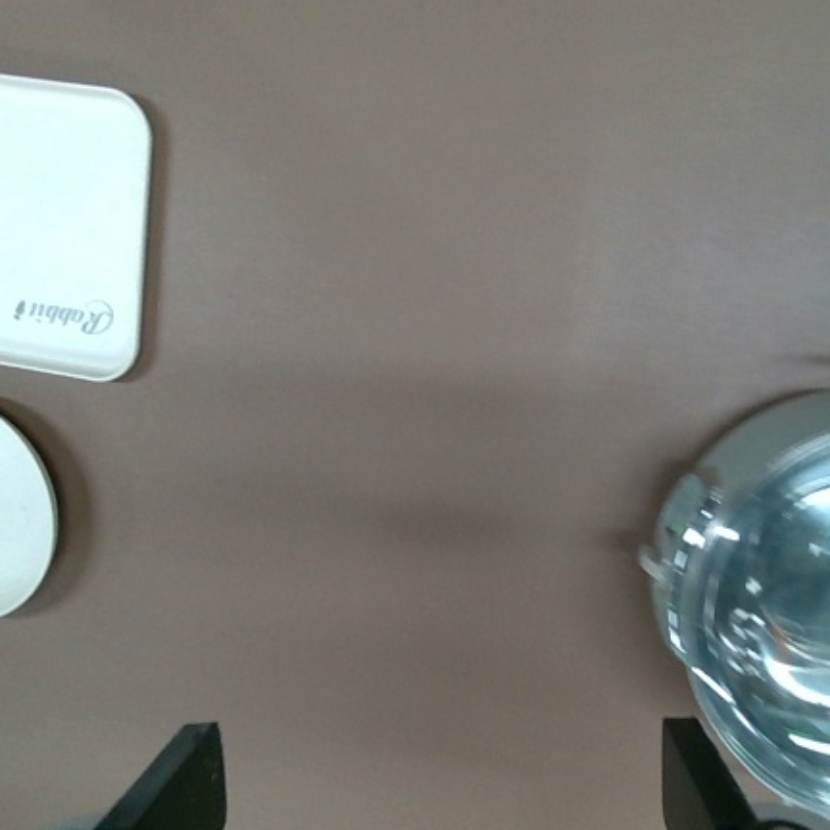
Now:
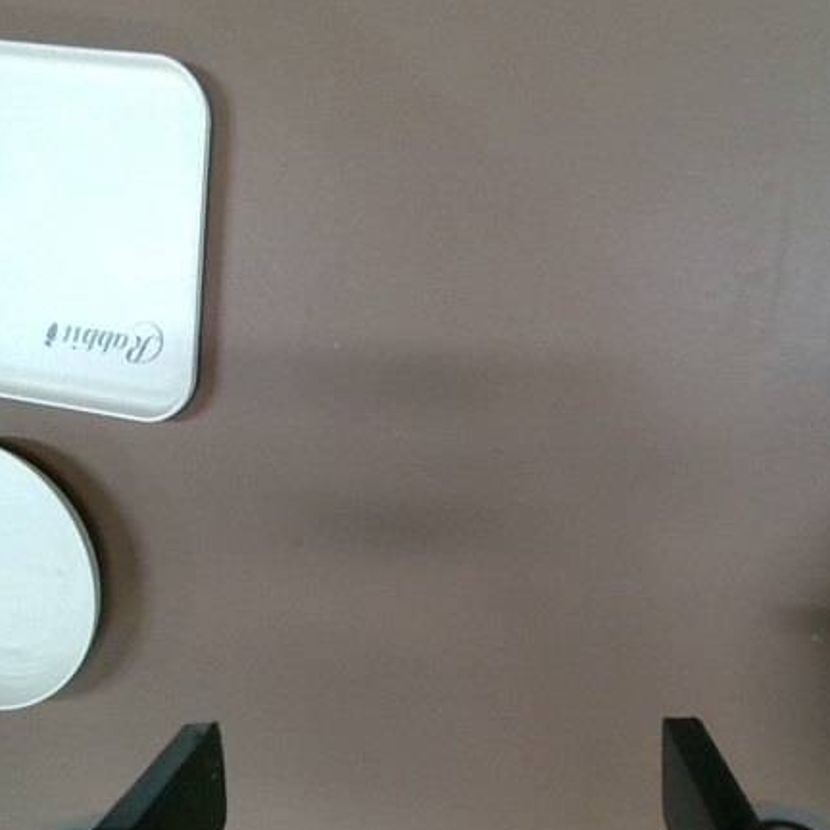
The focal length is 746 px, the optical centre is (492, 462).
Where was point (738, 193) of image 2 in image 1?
[556, 207]
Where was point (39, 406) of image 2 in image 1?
[9, 369]
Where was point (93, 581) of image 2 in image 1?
[52, 517]
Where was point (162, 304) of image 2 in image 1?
[112, 286]
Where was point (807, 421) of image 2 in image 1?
[612, 384]
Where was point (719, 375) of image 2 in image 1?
[545, 347]
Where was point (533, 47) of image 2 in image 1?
[401, 91]
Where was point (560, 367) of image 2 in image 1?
[425, 340]
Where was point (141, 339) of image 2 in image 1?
[94, 314]
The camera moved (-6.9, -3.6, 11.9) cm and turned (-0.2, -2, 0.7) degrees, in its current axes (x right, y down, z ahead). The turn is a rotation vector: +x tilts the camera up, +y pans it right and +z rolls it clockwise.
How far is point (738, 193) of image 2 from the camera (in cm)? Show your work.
Same point in image 1: (556, 207)
Lens distortion: small
Without the rotation = (556, 207) rotated by (0.2, 2, -0.7) degrees = (579, 202)
Shift in x = 579 − 738 = -159 px
Pixels from centre = 579 − 492 = 87 px
Depth = (focal length × move right − pixels from centre × move ahead) / shift = (746 × (-6.9) − 87 × 11.9) / (-159) = (-5147.4 − 1035.3) / (-159) = -6182.7 / (-159) = 38.9 cm
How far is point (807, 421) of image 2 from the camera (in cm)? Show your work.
Same point in image 1: (612, 384)
Lens distortion: small
Without the rotation = (612, 384) rotated by (0.2, 2, -0.7) degrees = (638, 379)
Shift in x = 638 − 807 = -169 px
Pixels from centre = 638 − 492 = 146 px
Depth = (focal length × move right − pixels from centre × move ahead) / shift = (746 × (-6.9) − 146 × 11.9) / (-169) = (-5147.4 − 1737.4) / (-169) = -6884.8 / (-169) = 40.7 cm
